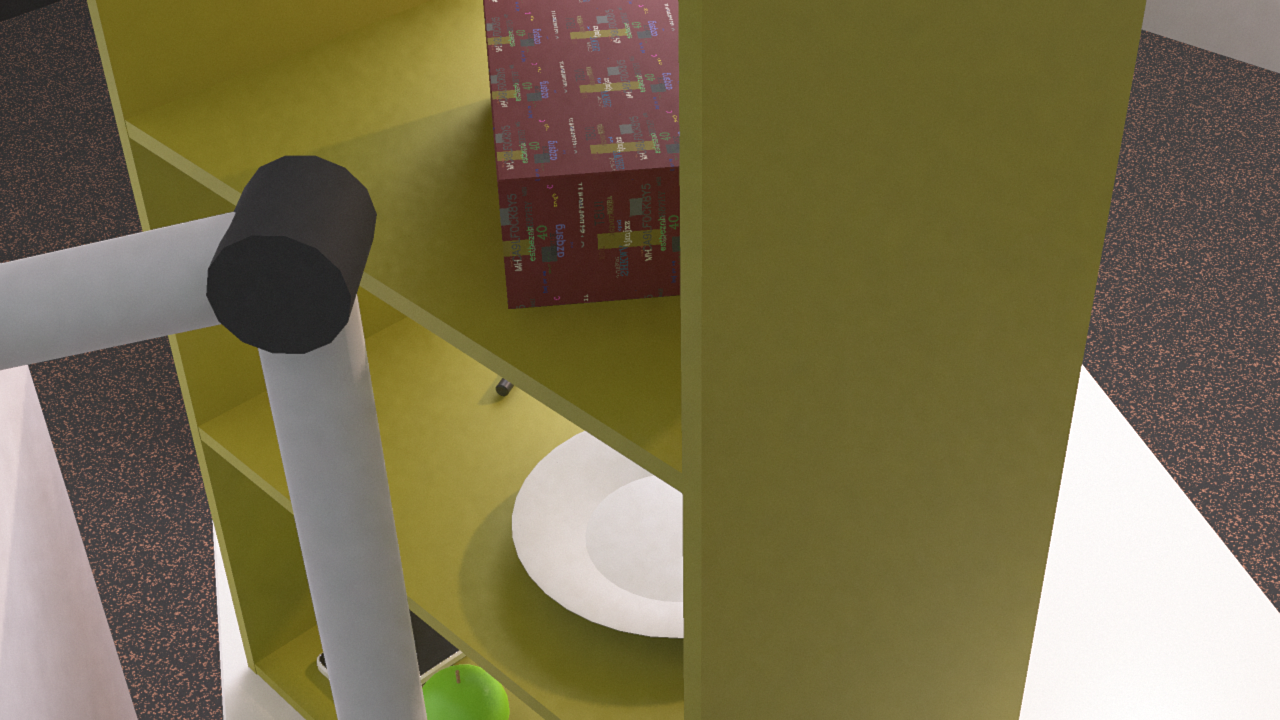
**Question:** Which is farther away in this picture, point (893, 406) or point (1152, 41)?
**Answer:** Point (1152, 41)

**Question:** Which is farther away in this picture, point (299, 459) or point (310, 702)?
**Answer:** Point (310, 702)

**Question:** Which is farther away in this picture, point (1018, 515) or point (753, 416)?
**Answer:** Point (1018, 515)

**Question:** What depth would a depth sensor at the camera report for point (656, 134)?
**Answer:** Roughly 72.1 cm

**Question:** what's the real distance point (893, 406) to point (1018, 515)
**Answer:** Roughly 19.3 cm

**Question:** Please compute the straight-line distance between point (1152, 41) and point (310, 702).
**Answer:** Roughly 311.9 cm

